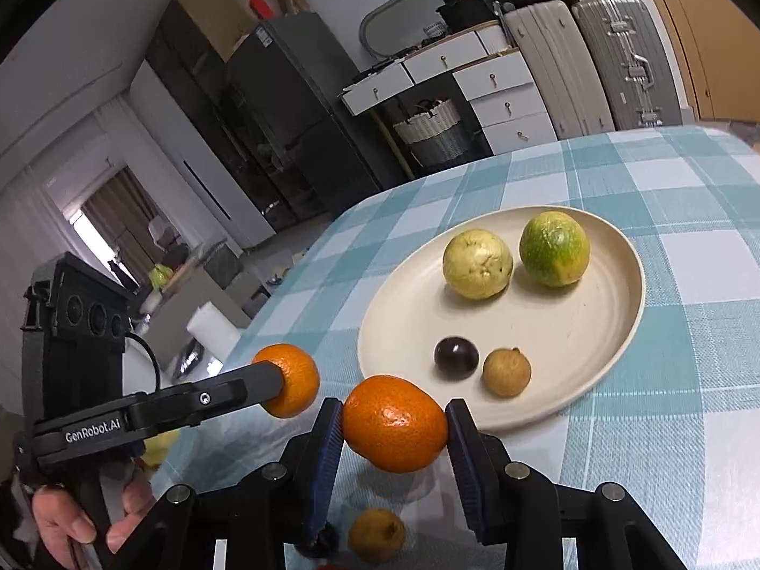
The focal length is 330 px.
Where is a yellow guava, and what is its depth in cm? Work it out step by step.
Position in the image: (478, 264)
Endpoints: (443, 258), (512, 271)
Span in the image = √((512 − 443)² + (271 − 258)²) = 70 px
Real span ≈ 4.8 cm
Depth = focal length × real span ÷ span in the image = 330 × 4.8 ÷ 70 = 22.6 cm
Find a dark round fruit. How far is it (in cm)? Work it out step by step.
Position in the image: (456, 358)
Endpoints: (456, 336), (456, 381)
Span in the image = 381 − 336 = 45 px
Real span ≈ 2.7 cm
Depth = focal length × real span ÷ span in the image = 330 × 2.7 ÷ 45 = 19.8 cm
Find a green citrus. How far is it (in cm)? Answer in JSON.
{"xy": [553, 248], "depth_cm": 17.9}
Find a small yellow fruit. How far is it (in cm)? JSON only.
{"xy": [376, 537], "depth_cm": 13.5}
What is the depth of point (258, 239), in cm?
301.2
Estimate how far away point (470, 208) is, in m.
0.361
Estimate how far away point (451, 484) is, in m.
0.158
